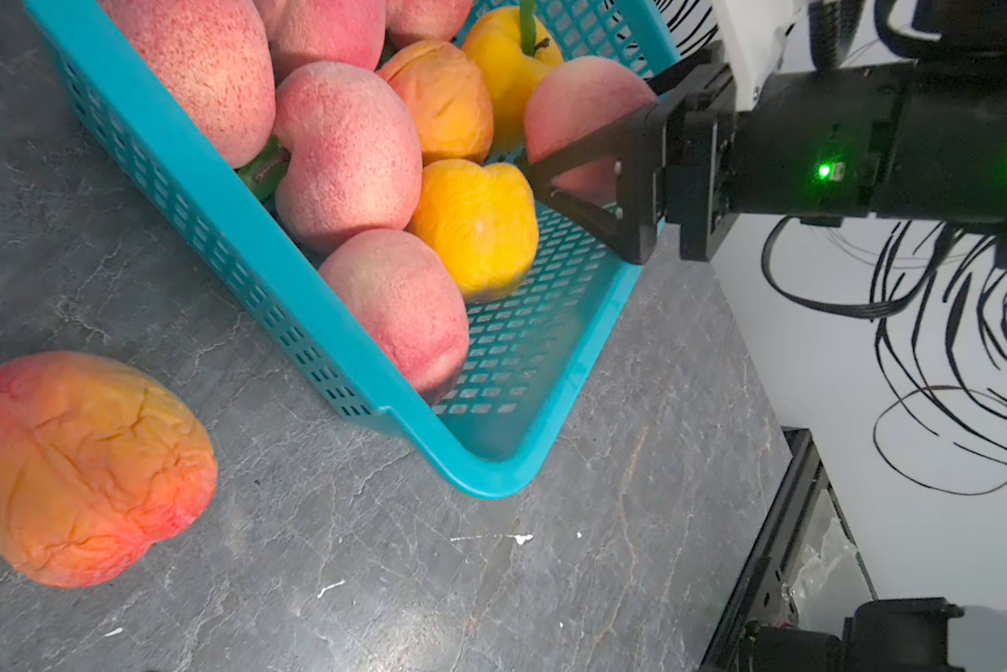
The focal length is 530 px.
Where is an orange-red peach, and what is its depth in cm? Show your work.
Pixel: (386, 274)
Edges: (355, 236), (461, 367)
Size in pixels = √((461 − 355)² + (367 − 236)²) = 169 px
Physical size ≈ 7.0 cm
Distance from the camera = focal length × physical size ÷ size in pixels = 530 × 7.0 ÷ 169 = 22.0 cm
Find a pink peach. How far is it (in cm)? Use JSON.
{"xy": [184, 15], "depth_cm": 18.9}
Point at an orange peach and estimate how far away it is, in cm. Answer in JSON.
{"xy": [83, 456], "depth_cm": 15.6}
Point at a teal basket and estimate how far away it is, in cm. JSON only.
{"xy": [487, 433], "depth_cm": 21.9}
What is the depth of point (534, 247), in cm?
28.8
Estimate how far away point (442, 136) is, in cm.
28.6
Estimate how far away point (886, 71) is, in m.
0.21
